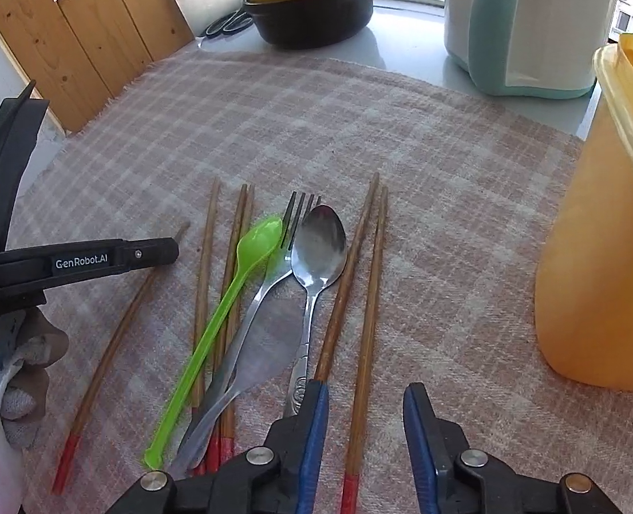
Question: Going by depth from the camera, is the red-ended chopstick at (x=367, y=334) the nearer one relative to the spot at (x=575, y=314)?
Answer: no

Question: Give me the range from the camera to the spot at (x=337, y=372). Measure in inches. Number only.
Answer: 7.0

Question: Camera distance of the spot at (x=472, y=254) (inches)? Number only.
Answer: 7.6

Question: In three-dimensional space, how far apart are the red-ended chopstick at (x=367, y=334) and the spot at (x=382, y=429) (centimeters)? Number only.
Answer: 5.0

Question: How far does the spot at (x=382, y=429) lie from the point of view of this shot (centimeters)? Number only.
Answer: 15.7

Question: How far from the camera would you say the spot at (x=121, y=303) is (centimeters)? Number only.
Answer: 23.9

